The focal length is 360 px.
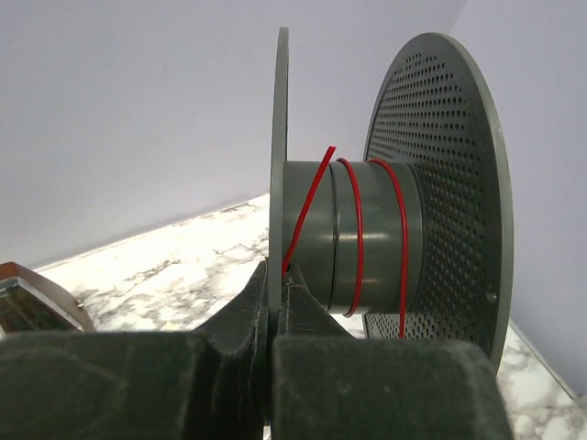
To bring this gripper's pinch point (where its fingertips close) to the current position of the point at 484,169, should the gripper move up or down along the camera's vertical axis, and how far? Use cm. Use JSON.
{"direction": "up", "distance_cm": 3.6}

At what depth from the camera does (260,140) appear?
65.8 cm

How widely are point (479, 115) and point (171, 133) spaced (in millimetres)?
501

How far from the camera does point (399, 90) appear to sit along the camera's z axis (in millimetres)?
194

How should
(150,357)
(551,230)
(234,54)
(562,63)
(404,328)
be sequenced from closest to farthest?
(150,357) → (404,328) → (234,54) → (562,63) → (551,230)

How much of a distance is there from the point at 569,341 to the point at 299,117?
67.2cm

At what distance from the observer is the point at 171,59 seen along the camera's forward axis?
0.45 m

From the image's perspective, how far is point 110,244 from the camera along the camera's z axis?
0.66 m

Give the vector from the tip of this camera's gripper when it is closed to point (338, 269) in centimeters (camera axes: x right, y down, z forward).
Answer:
(2.5, 0.1, 0.9)

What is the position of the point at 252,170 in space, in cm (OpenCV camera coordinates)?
(-8.6, -10.6, 71.7)

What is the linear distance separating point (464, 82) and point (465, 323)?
85mm

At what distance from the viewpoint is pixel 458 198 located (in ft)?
0.43

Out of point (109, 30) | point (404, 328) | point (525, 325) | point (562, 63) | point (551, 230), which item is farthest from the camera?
point (525, 325)

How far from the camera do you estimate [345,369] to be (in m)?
0.03

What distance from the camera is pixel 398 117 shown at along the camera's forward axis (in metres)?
0.19

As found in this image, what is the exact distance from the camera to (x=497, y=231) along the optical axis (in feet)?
0.35

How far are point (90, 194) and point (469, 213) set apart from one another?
22.65 inches

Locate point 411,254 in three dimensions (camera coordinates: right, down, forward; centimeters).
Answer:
(5.1, 1.3, 15.9)

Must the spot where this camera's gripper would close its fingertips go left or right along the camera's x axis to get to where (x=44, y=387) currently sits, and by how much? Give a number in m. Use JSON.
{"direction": "left", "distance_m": 0.016}

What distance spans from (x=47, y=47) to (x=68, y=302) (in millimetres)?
337

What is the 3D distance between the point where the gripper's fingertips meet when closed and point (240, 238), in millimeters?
578

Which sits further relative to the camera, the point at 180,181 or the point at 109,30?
the point at 180,181

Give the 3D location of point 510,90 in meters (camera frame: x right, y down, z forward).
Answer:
(0.381, -0.238, 0.632)

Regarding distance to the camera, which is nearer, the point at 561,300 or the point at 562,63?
the point at 562,63

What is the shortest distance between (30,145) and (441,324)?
0.51 m

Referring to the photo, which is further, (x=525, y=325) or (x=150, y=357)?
(x=525, y=325)

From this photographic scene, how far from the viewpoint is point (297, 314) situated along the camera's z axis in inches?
3.53
